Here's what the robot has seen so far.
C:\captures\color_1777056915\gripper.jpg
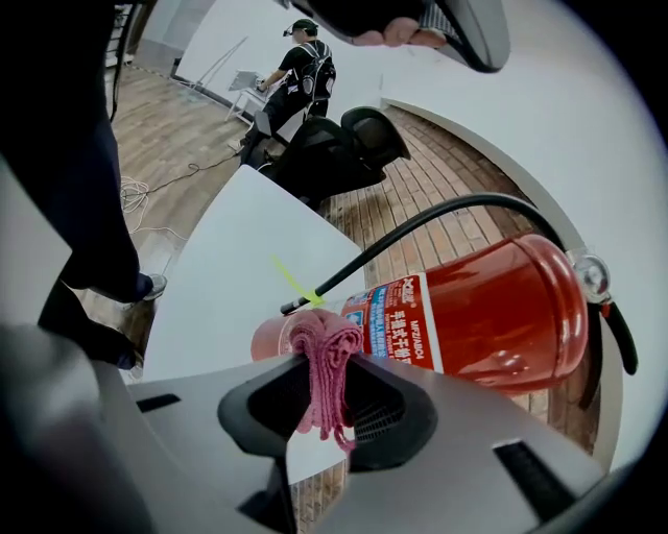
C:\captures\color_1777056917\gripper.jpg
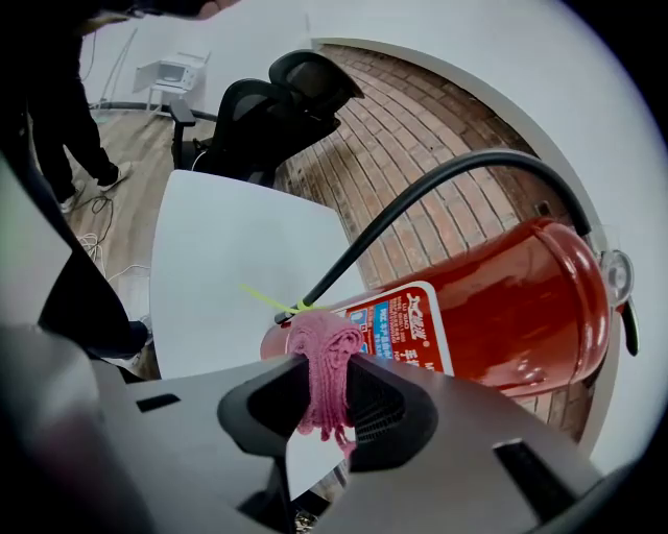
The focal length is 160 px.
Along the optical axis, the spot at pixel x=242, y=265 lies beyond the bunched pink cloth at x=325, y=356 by 22.2 centimeters.
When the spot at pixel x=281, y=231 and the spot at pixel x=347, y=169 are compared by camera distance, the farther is the spot at pixel x=347, y=169.
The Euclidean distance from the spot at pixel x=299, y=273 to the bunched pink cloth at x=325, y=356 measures 33.2 centimeters.
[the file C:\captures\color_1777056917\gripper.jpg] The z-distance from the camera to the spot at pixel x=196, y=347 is 20.7 centimeters.
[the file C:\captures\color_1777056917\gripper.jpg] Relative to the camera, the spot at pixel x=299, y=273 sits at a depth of 41.4 centimeters.
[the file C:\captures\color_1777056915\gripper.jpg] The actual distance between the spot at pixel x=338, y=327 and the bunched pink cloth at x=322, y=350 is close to 1.7 centimeters.
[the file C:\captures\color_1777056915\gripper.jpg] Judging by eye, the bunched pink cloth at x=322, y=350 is 9.3 centimeters from the camera.
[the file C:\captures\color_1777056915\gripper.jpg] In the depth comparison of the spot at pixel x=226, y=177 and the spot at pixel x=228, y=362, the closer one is the spot at pixel x=228, y=362.
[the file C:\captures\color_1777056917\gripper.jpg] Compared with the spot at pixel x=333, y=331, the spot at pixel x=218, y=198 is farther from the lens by 22.2 centimeters.
